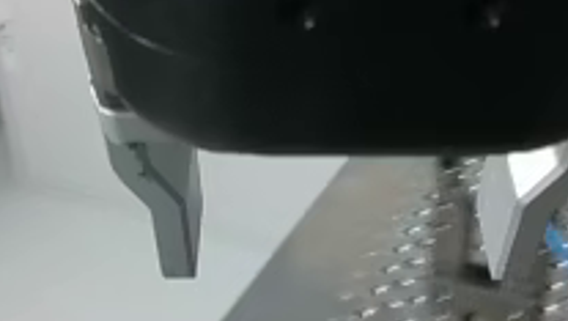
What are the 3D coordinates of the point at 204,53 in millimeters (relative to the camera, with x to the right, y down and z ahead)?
(-8, -11, 83)

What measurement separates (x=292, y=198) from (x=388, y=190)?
3.305ft

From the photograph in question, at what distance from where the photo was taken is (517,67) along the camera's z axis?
0.084 metres

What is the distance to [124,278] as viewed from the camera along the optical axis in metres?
1.537

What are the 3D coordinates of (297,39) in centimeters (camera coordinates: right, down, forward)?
(0.1, -1.2, 8.1)

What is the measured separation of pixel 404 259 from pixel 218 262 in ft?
3.786

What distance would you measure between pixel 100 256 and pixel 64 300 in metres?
0.137

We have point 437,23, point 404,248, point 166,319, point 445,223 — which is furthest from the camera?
point 166,319

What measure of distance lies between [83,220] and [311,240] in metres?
1.315

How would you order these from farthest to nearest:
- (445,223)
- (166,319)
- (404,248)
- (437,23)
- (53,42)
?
(53,42) > (166,319) > (404,248) > (445,223) > (437,23)

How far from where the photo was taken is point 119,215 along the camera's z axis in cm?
171.9

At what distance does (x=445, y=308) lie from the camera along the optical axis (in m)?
0.231

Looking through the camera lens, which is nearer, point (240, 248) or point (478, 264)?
point (478, 264)

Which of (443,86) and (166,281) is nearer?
(443,86)

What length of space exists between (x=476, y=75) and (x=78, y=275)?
1.531 metres

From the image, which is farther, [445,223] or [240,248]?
[240,248]

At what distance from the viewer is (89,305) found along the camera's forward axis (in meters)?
1.471

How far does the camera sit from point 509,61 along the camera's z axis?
0.084 metres

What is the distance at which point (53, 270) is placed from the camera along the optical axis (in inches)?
61.54

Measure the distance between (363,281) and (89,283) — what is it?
1.177 m

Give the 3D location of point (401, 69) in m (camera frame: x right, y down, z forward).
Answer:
(0.012, -0.009, 0.084)

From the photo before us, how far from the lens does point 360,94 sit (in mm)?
86

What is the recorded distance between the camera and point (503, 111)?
8.8 cm
